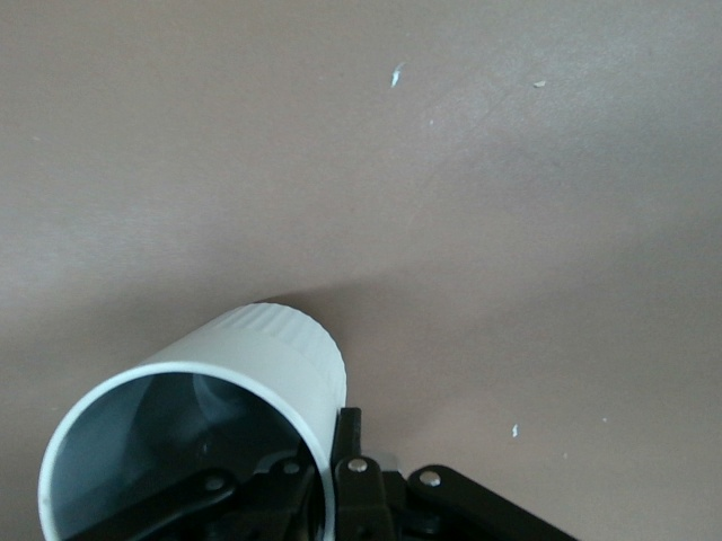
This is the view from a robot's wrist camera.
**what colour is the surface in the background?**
greyish brown

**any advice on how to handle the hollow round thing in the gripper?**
keep a gentle but steady grip on its wall so it doesn't slip or get squashed.

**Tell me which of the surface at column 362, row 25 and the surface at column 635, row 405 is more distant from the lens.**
the surface at column 635, row 405

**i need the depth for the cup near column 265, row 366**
0.129 m

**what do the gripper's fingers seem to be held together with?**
metal screws or bolts

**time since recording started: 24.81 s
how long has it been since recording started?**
24.81 s

